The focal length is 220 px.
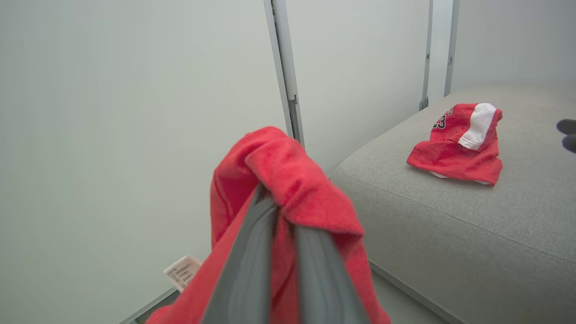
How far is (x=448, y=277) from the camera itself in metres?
0.399

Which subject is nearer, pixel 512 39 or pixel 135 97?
pixel 135 97

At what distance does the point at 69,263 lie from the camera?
0.483 meters

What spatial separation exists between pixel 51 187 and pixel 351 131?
1027 mm

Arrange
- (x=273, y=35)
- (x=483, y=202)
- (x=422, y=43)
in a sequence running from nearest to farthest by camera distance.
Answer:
(x=483, y=202)
(x=273, y=35)
(x=422, y=43)

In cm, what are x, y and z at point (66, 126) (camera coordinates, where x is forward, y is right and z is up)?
(43.0, -45.7, 5.9)

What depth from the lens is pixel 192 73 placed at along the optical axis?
558 mm

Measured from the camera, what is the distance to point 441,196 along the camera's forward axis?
42.0 centimetres

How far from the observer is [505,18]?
3.286ft

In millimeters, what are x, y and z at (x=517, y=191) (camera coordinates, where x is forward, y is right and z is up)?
(373, 407, -66)

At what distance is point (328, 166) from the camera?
1.006 meters

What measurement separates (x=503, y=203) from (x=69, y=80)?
84.4 centimetres

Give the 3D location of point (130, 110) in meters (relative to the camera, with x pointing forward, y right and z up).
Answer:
(0.495, -0.363, 0.102)

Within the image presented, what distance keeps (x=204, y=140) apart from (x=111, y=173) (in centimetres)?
23.0

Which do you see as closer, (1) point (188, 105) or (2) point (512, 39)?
(1) point (188, 105)

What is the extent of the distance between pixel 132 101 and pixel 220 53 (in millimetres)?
249

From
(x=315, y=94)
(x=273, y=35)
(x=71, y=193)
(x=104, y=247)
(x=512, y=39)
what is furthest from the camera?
(x=512, y=39)

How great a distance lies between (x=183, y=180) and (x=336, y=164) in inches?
26.66

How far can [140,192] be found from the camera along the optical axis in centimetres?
54.8

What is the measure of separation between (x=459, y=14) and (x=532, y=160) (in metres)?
1.156

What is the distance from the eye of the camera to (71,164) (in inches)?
17.67

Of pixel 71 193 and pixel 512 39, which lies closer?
pixel 71 193

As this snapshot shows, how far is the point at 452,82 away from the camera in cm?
132.8
